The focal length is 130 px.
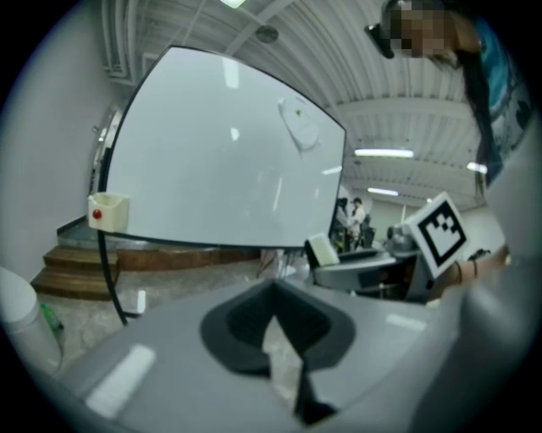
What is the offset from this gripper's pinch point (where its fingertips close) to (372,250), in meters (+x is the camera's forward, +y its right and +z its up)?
(0.025, 0.119, 0.009)

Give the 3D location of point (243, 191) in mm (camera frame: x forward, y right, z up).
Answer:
(524, -122, 105)

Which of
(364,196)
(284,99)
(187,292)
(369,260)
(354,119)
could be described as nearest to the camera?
(369,260)

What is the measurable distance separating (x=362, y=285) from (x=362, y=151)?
308.9 centimetres

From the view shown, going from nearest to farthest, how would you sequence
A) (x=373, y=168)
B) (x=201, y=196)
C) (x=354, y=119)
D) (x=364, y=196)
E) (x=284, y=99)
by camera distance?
(x=201, y=196) → (x=284, y=99) → (x=354, y=119) → (x=373, y=168) → (x=364, y=196)

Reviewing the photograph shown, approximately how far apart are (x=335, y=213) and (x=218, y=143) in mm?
833

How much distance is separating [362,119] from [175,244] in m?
2.959

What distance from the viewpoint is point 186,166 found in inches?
15.98

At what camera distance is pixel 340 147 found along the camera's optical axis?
77.8 centimetres

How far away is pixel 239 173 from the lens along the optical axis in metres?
0.503

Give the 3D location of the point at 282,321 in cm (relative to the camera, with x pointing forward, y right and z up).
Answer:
(9.1, 0.9, -9.0)

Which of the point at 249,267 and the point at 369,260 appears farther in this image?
the point at 249,267

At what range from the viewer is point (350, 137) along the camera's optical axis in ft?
7.443

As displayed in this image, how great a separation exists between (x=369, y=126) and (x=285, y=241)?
273.1 centimetres

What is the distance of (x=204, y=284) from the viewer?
1322 millimetres

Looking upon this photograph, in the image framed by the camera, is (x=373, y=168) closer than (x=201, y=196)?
No

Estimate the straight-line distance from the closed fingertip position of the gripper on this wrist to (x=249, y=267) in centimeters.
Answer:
206.4

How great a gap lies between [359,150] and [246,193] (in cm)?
287.8

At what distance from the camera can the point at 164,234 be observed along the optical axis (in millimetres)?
406

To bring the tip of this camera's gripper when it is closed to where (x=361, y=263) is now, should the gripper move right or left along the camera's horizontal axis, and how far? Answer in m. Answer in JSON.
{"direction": "right", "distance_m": 0.088}

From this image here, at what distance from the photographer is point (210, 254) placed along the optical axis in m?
1.696

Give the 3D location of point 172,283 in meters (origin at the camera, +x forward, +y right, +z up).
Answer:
(1.149, -1.153, -0.781)

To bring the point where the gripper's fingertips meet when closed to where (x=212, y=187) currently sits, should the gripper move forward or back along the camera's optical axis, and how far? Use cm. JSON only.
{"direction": "forward", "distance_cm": 35.5}

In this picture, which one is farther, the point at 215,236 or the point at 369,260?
the point at 215,236

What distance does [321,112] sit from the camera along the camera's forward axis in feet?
2.130

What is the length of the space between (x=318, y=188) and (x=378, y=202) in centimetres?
560.0

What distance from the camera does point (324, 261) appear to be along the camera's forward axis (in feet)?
0.498
